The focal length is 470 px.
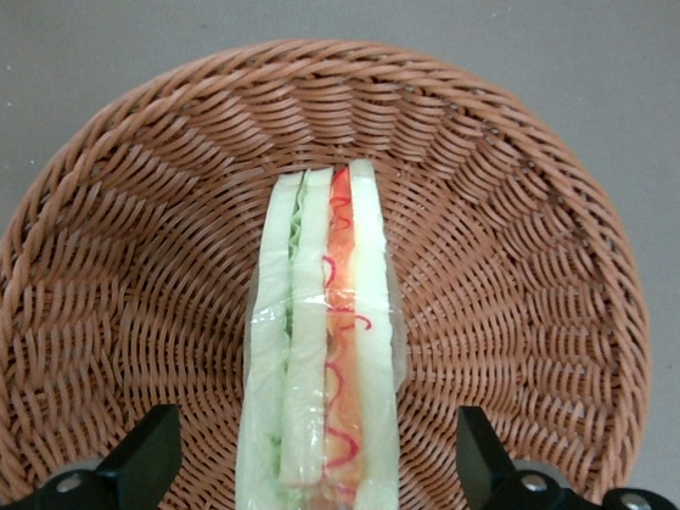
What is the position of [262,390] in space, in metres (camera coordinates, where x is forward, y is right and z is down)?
(0.149, -0.024, 0.043)

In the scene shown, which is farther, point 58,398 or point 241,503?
point 58,398

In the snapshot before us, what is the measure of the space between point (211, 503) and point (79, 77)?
0.229 m

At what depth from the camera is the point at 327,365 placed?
15.2cm

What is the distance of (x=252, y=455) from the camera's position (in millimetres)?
137

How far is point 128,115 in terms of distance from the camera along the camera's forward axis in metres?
0.193

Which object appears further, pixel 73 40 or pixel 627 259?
pixel 73 40

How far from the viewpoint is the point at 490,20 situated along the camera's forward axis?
0.247m

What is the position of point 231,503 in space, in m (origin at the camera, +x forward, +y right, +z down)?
(0.256, -0.059, 0.135)

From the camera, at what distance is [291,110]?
21.3 cm

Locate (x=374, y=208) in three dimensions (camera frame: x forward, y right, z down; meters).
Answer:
(0.195, 0.014, -0.019)

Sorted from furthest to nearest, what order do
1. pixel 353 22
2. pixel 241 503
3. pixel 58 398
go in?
pixel 353 22
pixel 58 398
pixel 241 503

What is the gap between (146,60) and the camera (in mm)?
242

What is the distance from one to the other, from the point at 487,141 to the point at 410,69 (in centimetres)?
4.6

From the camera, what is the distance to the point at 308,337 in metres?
0.159

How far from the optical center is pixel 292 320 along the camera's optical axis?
0.538ft

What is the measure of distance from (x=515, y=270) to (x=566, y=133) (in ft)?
0.270

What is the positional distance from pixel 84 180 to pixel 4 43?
10.3cm

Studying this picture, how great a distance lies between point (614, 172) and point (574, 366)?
11.2 centimetres

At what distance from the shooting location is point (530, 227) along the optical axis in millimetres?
223

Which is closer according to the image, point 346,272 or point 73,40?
point 346,272

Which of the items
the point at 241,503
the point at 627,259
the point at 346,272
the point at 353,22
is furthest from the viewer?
the point at 353,22

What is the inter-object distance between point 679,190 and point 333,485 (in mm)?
254
